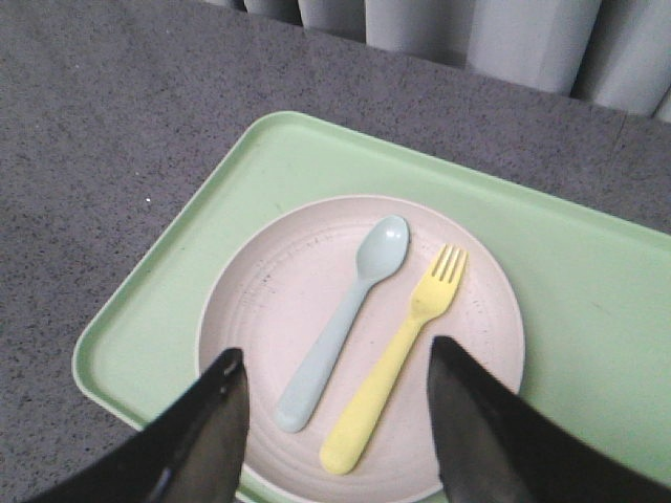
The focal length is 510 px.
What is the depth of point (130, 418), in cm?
32.5
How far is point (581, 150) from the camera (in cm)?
40.1
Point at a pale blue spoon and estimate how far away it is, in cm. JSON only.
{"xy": [341, 326], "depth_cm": 34.2}
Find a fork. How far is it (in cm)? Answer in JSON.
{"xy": [393, 362], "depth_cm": 32.5}
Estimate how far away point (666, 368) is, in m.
0.311
